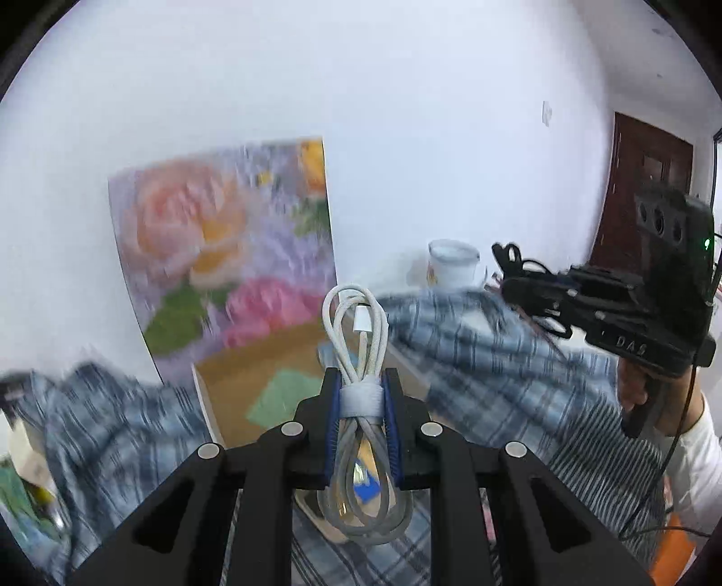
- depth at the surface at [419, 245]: 61 cm
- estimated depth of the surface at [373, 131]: 41 cm
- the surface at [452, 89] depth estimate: 45 cm
